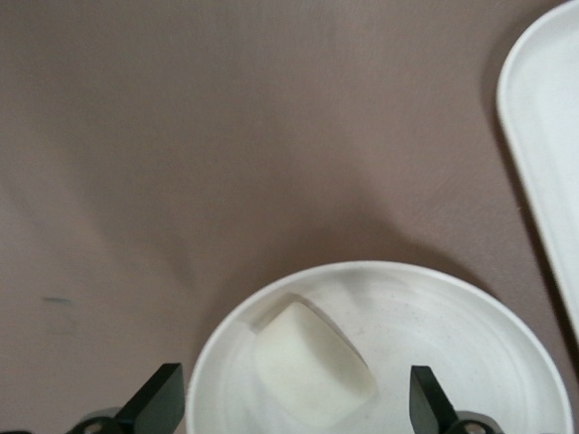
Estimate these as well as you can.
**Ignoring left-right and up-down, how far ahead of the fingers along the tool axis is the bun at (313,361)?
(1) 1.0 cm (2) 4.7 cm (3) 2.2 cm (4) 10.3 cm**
2

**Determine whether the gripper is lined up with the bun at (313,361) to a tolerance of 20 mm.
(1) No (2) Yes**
2

